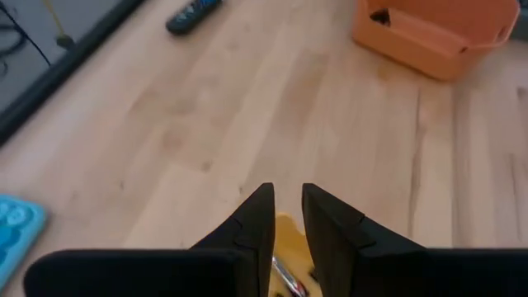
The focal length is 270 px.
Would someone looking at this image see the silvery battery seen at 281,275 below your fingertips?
yes
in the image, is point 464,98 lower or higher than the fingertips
higher
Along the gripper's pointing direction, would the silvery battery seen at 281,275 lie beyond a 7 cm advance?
yes
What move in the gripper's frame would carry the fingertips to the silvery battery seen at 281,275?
right 0.5 cm, down 14.8 cm and forward 10.8 cm
